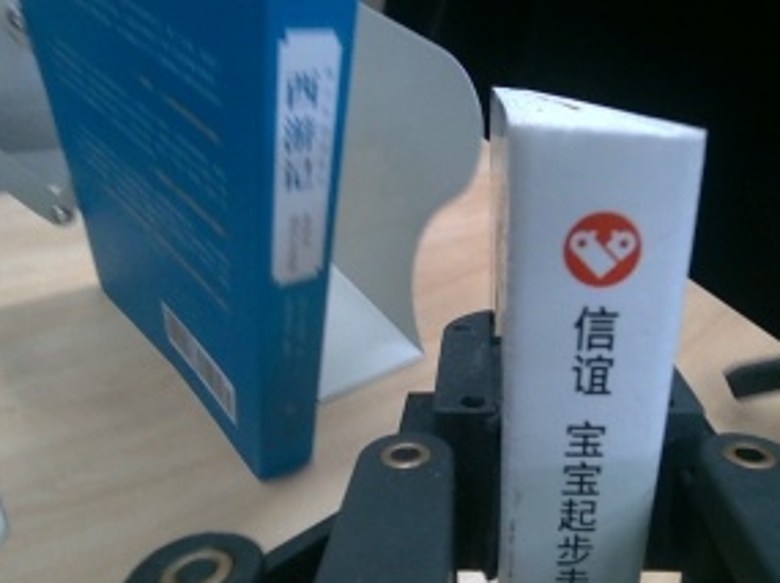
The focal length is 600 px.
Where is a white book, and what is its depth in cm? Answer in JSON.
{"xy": [598, 168], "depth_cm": 6.0}
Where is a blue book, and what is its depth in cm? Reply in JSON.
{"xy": [198, 86], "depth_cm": 18.2}
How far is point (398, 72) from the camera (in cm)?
31.3
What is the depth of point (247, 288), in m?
0.212
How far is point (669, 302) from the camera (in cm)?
6.5
